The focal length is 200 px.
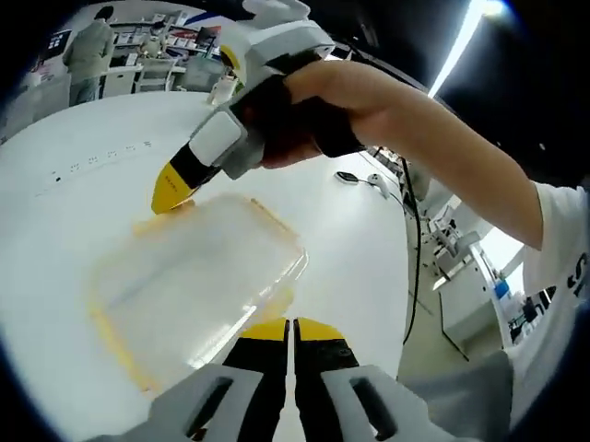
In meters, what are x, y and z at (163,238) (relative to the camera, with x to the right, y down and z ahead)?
(-0.150, 0.013, 0.193)

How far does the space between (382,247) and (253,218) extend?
300 mm

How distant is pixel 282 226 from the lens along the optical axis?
0.309 meters

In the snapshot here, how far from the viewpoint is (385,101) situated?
3.15 inches

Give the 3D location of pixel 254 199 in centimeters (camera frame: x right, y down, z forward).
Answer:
(-6.3, -4.9, 32.4)

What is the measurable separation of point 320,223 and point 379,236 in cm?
18.6

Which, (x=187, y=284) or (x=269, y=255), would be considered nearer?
(x=187, y=284)

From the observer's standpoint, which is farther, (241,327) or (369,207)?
(369,207)

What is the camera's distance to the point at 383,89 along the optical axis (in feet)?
0.248

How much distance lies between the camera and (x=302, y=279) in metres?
0.252

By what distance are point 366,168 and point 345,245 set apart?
0.728m

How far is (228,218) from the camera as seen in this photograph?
265 mm

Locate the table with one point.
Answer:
(83, 184)

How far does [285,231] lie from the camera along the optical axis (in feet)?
0.991

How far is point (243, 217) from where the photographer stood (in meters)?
0.281

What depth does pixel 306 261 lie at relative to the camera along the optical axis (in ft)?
0.916

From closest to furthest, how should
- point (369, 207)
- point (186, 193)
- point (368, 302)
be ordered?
point (186, 193) → point (368, 302) → point (369, 207)

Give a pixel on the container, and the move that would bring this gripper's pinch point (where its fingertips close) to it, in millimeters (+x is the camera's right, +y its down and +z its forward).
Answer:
(198, 281), offset (-96, 5, 59)

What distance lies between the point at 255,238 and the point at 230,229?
1.42 inches
